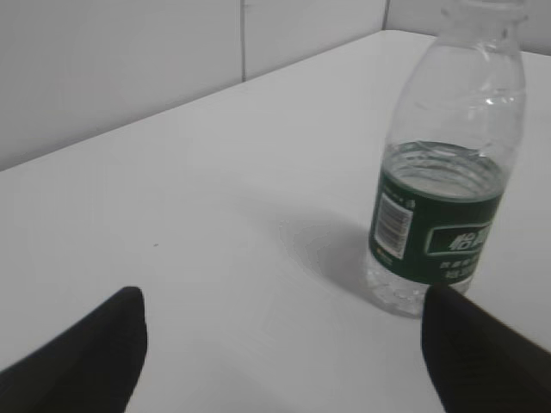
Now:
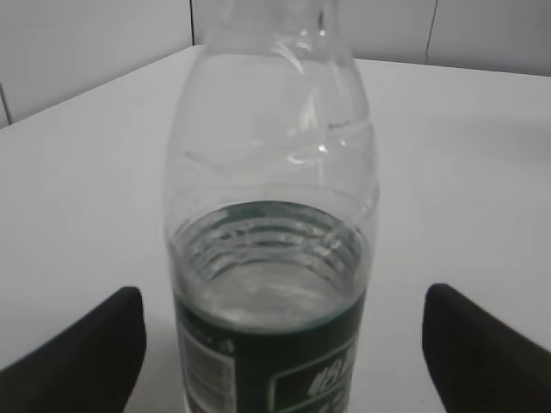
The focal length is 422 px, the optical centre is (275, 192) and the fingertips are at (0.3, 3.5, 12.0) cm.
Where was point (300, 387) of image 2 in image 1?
[446, 241]
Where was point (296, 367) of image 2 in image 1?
[447, 226]
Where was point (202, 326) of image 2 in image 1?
[398, 191]
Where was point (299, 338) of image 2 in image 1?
[454, 207]
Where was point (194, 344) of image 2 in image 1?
[389, 204]
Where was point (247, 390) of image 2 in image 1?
[415, 232]
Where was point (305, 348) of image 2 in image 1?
[456, 215]
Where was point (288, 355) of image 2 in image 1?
[444, 217]
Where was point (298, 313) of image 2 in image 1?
[456, 193]
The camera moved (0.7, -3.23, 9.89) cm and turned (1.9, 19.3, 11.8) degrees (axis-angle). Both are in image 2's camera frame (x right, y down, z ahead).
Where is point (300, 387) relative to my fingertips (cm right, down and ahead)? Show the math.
In image 1: (446, 241)
Lens distortion: small
With the camera's turn undone = (446, 241) rotated by (-1.9, -19.3, -11.8) degrees = (304, 232)
Shift in y = 232 − 387 = -155 px
Pixels from centre = 232 − 192 = 40 px
Depth = (focal length × move down − pixels from centre × move ahead) / shift = (422 × (-3.23) − 40 × 9.89) / (-155) = (-1363.06 − 395.6) / (-155) = -1758.66 / (-155) = 11.3 cm
Right of the camera = (x − centre x) × depth / focal length = (300 − 275) × 11.3 / 422 = 0.7 cm
Down from the camera = (y − centre y) × depth / focal length = (387 − 192) × 11.3 / 422 = 5.2 cm
Offset = (right, down, depth) − fingertips = (0.7, 5.2, 11.3) − (0.3, 3.5, 12.0) = (0.4, 1.7, -0.7) cm
Between the fingers? maybe
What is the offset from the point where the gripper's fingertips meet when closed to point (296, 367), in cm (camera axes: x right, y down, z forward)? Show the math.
In image 1: (447, 226)
Lens distortion: small
With the camera's turn undone = (447, 226) rotated by (-1.9, -19.3, -11.8) degrees = (302, 218)
Shift in y = 218 − 367 = -149 px
Pixels from centre = 218 − 192 = 26 px
Depth = (focal length × move down − pixels from centre × move ahead) / shift = (422 × (-3.23) − 26 × 9.89) / (-149) = (-1363.06 − 257.14) / (-149) = -1620.2 / (-149) = 10.9 cm
Right of the camera = (x − centre x) × depth / focal length = (296 − 275) × 10.9 / 422 = 0.5 cm
Down from the camera = (y − centre y) × depth / focal length = (367 − 192) × 10.9 / 422 = 4.5 cm
Offset = (right, down, depth) − fingertips = (0.5, 4.5, 10.9) − (0.3, 3.5, 12.0) = (0.2, 1.0, -1.1) cm
Between the fingers? yes
